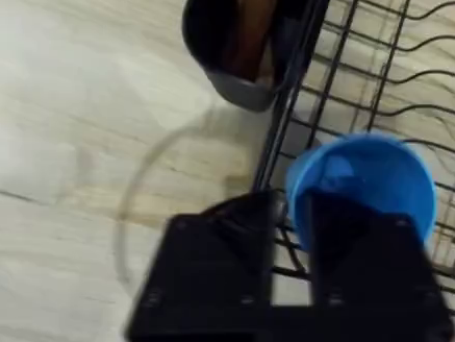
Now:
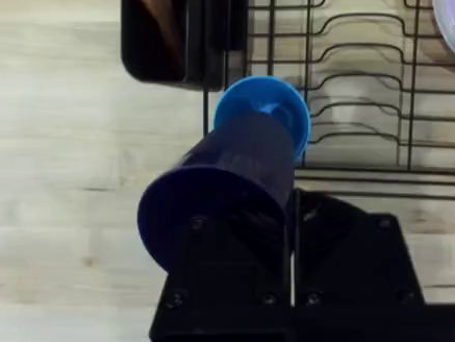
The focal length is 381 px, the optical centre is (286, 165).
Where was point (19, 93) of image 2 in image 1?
out of view
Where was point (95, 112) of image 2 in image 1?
[54, 78]
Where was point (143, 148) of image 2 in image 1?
[114, 153]
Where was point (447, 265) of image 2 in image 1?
out of view
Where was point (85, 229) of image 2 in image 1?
out of view
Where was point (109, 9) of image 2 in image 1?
out of view
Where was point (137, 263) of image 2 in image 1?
[46, 324]
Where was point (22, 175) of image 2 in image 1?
out of view
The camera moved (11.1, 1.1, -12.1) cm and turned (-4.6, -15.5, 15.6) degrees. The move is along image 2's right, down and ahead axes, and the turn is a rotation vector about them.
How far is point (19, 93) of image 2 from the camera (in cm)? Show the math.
In image 1: out of view, so can't triangulate
Estimated depth ≈ 42.7 cm
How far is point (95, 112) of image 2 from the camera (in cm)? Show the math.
In image 1: (54, 78)
Lens distortion: small
Corrected for the turn = (54, 78) rotated by (4.6, 15.5, -15.6) degrees = (158, 104)
Parallax in x = 158 - 95 = 63 px
Pixels from centre = 158 - 286 = -128 px
Depth = (focal length * move right - pixels from centre * move ahead) / parallax = (381 * 11.1 - (-128) * (-12.1)) / 63 = (4229.1 - 1548.8) / 63 = 2680.3 / 63 = 42.5 cm
